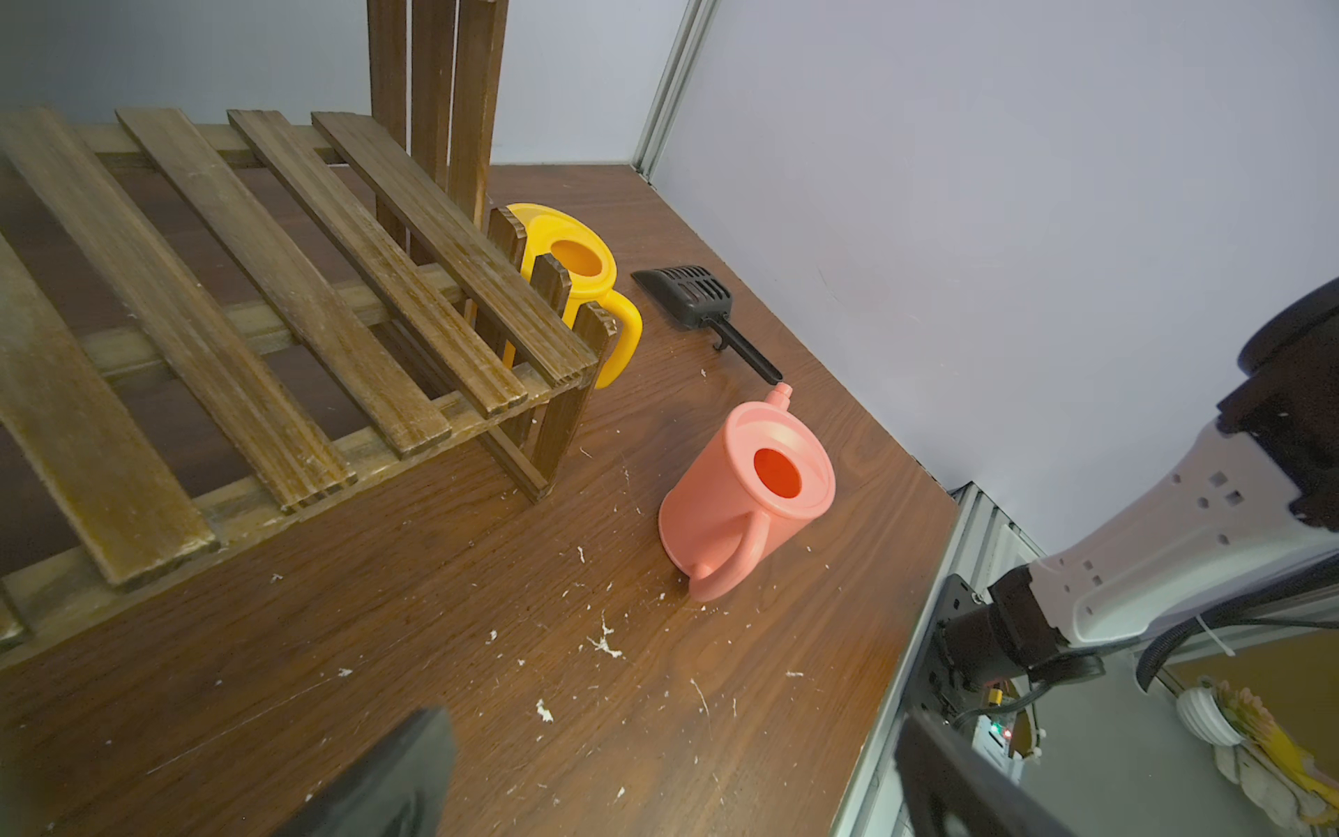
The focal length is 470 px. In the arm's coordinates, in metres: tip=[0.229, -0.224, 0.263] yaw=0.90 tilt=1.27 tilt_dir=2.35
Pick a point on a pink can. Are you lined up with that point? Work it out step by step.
Pink can: pixel (755, 486)
Spot straight below the gripper: below the image
Offset right in the image ≈ 0.107 m
Offset up in the image ≈ 0.179 m
Image right, in the arm's axes = (cos(yaw), sin(yaw)) = (cos(0.90), sin(0.90)) = (0.622, 0.783)
Image up, in the arm's axes = (-sin(yaw), cos(yaw)) = (-0.783, 0.622)
Move = offset right × image right + offset up × image up = 0.107 × (0.622, 0.783) + 0.179 × (-0.783, 0.622) = (-0.074, 0.195) m
New position = tip + move = (0.229, -0.224) + (-0.074, 0.195) = (0.155, -0.029) m
Length of the move = √((-0.074)² + 0.195²) = 0.209 m
Lined up (within 0.02 m)? 0.209 ≥ 0.02, so no
